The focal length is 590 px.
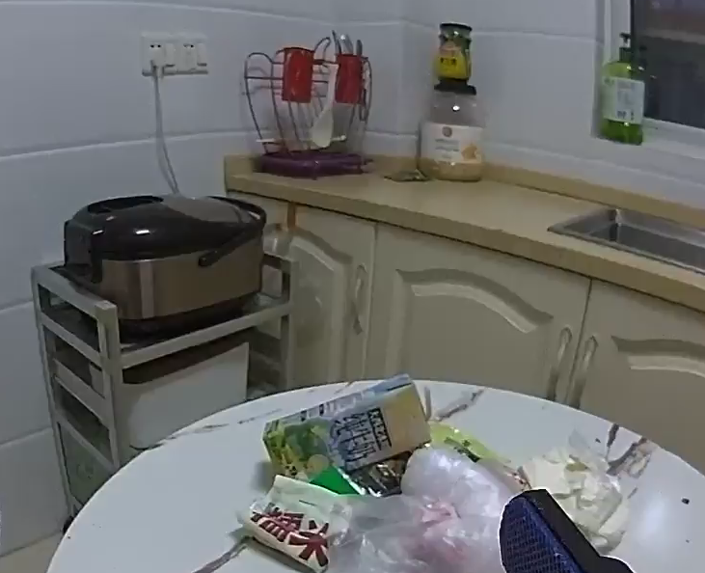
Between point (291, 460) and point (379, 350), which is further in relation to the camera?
point (379, 350)

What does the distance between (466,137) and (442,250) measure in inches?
20.03

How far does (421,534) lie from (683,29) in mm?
1416

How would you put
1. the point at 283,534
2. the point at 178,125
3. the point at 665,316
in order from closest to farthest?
the point at 283,534 < the point at 665,316 < the point at 178,125

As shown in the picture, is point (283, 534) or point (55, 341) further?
point (55, 341)

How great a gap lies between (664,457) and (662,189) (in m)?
0.914

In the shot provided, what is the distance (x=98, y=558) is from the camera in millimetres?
438

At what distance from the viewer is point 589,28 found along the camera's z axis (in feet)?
4.476

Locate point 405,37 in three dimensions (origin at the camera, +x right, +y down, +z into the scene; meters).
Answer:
(0.151, -0.630, 1.482)

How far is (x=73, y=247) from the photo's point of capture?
102.7 centimetres

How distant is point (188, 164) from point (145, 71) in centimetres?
24.4

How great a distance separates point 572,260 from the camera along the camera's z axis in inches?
37.54

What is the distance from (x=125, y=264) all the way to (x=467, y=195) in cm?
74.8

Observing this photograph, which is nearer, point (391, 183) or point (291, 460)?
point (291, 460)

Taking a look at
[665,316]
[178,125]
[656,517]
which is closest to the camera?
[656,517]

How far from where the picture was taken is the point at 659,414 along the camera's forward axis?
0.902 metres

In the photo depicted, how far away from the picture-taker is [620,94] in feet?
4.443

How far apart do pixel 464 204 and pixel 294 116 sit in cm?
45.8

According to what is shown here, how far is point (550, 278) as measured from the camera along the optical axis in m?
0.987

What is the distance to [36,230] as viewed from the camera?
44.04 inches

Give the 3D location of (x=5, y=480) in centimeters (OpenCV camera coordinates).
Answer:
(-77.0, 43.8, 118.1)

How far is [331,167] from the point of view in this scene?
1462 millimetres

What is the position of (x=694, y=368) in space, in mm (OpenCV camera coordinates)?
(537, 117, 848)
